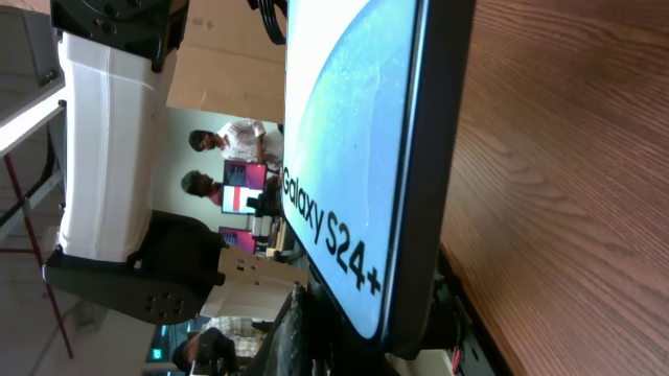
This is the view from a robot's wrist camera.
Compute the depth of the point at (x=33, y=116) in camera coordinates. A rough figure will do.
126 inches
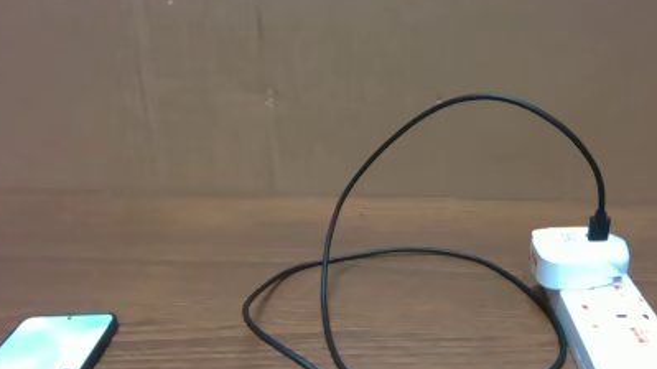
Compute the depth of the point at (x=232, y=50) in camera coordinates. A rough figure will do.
24 inches
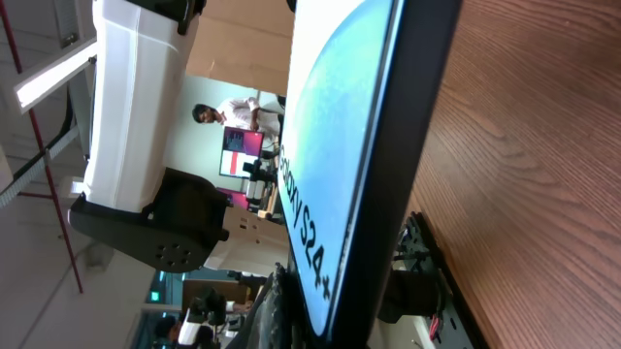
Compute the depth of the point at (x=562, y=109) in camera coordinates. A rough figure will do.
14 inches
